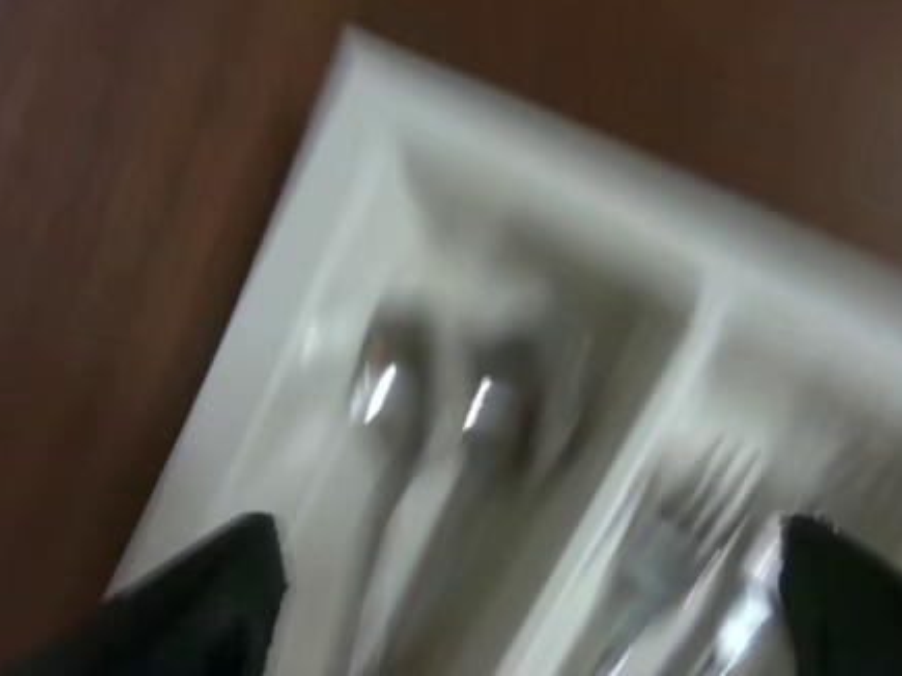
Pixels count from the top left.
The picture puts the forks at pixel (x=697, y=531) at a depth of 21.9 cm.
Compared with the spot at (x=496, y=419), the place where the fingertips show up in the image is lower.
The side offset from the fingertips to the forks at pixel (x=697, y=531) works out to 5.7 cm right.
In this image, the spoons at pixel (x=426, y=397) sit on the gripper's left.
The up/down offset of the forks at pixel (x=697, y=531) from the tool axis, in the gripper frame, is 8.9 cm down.
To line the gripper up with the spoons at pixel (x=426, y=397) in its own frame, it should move 3.4 cm left and 5.7 cm down.
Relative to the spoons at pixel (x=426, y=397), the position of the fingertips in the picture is lower.
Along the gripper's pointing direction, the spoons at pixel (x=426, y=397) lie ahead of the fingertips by 12.7 cm.
